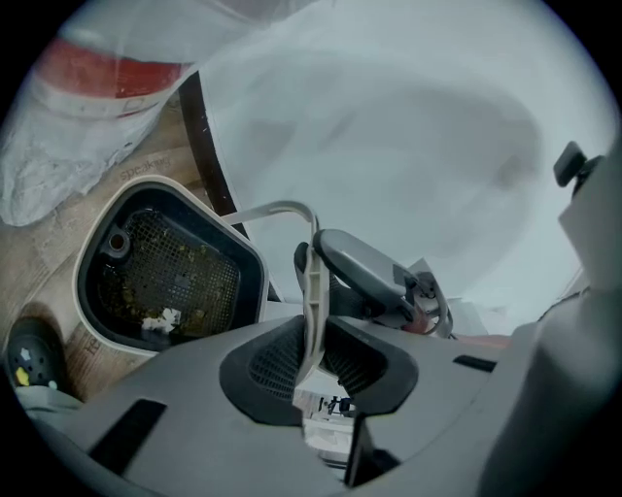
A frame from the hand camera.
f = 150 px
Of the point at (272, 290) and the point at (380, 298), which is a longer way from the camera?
The point at (272, 290).
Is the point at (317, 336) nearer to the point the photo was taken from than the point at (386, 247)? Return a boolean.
True
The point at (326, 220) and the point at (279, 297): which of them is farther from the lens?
The point at (279, 297).
